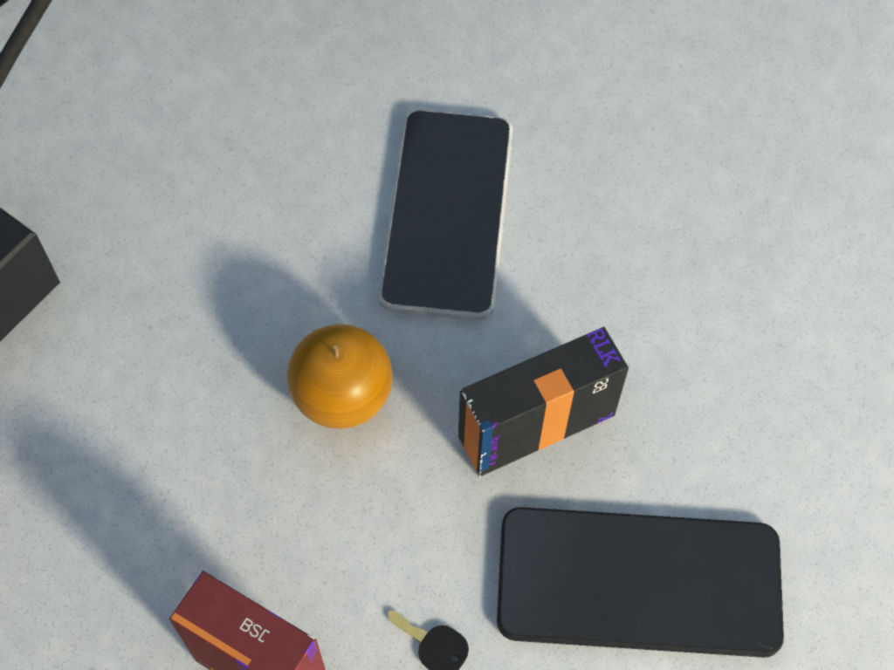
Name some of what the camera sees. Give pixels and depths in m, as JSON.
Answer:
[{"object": "phone", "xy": [447, 215], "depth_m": 0.875}, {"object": "box", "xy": [540, 400], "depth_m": 0.755}]

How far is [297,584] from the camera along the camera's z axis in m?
0.78

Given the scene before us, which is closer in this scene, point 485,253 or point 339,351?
point 339,351

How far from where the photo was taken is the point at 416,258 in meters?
0.86

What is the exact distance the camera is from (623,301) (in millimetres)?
859

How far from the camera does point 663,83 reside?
93.2cm

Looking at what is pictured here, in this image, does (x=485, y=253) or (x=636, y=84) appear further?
(x=636, y=84)

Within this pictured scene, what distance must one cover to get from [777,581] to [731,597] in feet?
0.09

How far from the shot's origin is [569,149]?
0.91 m

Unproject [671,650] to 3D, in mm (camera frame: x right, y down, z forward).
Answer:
(121, 170, 760)

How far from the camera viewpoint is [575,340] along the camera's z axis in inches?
30.35

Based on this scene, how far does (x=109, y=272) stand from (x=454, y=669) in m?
0.32

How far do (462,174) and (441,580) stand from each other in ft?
0.86

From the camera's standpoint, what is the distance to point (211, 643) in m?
0.68

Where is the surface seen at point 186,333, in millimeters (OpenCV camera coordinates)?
(-156, -1, 847)

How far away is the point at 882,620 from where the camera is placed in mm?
773

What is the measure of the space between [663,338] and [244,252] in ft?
0.86

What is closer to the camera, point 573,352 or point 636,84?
point 573,352
